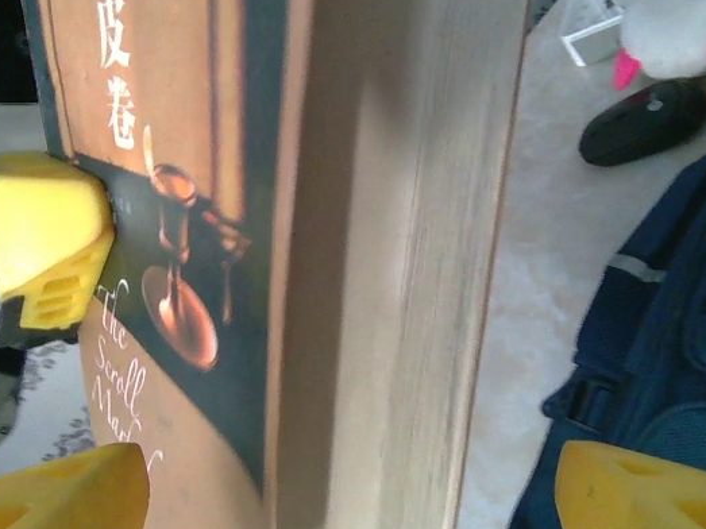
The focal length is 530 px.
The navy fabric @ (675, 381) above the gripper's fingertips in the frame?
Yes.

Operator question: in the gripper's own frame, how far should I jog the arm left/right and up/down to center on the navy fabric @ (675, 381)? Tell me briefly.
Shift 17.7 centimetres right and 10.7 centimetres down.

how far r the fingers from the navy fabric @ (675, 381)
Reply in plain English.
Straight-line range from the fingertips to the navy fabric @ (675, 381): 26.2 centimetres.

